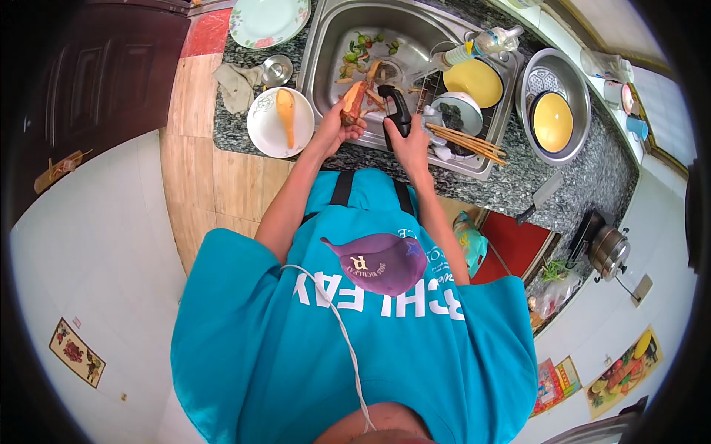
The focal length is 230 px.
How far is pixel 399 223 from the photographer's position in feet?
1.120

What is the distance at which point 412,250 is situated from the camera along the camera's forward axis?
0.938ft

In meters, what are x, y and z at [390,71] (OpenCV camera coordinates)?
(0.109, -0.463, 0.604)

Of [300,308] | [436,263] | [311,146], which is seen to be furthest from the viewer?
[311,146]

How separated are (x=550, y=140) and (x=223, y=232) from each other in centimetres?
77.9

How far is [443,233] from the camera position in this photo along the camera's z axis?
0.395 meters

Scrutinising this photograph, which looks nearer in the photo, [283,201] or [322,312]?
[322,312]

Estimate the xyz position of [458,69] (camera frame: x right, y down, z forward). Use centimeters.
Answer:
(29.2, -42.5, 49.8)

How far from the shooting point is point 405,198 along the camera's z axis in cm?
48.1

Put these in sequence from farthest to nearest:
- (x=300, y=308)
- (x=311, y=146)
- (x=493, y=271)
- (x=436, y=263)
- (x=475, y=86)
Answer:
(x=493, y=271)
(x=475, y=86)
(x=311, y=146)
(x=436, y=263)
(x=300, y=308)

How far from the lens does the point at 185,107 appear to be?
41.05 inches

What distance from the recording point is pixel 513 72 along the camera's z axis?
41.5 centimetres

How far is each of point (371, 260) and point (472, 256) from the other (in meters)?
1.174

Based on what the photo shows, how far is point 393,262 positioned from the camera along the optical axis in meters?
0.290

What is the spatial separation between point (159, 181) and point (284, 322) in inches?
73.36

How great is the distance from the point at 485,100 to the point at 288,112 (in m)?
0.539

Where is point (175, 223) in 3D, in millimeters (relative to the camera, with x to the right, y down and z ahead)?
(-1561, 47, 1495)

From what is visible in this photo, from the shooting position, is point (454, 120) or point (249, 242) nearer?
point (249, 242)

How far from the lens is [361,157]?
57.4cm

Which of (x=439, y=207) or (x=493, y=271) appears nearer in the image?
(x=439, y=207)

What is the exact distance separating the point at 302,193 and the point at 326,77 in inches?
16.54

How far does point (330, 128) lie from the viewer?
414 mm

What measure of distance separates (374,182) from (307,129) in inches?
8.16
